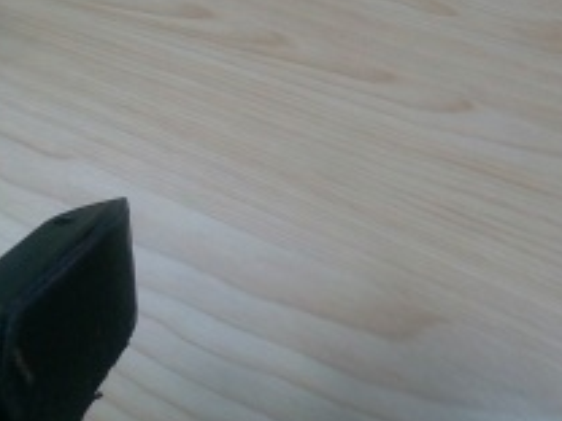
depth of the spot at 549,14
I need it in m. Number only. 0.269
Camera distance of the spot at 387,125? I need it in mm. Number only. 221
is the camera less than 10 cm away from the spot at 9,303 yep
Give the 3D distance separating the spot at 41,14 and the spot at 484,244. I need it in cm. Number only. 20.2
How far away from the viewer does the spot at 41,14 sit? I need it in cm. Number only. 25.2
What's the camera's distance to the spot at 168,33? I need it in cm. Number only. 24.8
